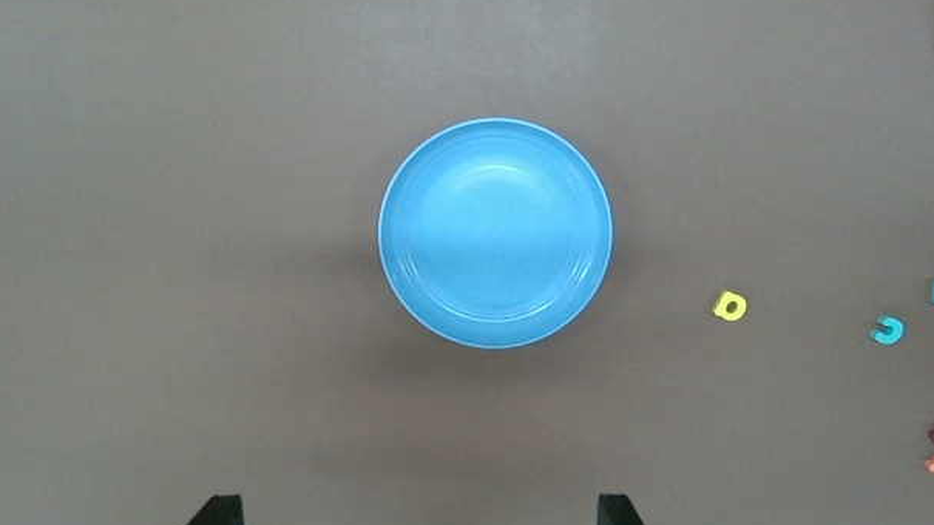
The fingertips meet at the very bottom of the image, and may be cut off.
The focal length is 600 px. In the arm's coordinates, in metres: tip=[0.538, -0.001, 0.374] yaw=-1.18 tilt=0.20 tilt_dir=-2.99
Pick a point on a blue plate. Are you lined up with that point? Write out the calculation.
Blue plate: at (494, 213)
Where the gripper would land: (468, 233)
Offset right in the image ≈ 0.023 m
Offset up in the image ≈ 0.016 m
Image right, in the arm's axes = (cos(yaw), sin(yaw)) = (cos(-1.18), sin(-1.18)) = (0.381, -0.925)
Image up, in the arm's axes = (-sin(yaw), cos(yaw)) = (0.925, 0.381)
Move = offset right × image right + offset up × image up = 0.023 × (0.381, -0.925) + 0.016 × (0.925, 0.381) = (0.024, -0.015) m
Goal = tip + move = (0.538, -0.001) + (0.024, -0.015) = (0.562, -0.016) m
Distance to move = √(0.024² + (-0.015)²) = 0.028 m
Lined up (within 0.02 m)? 0.028 ≥ 0.02, so no
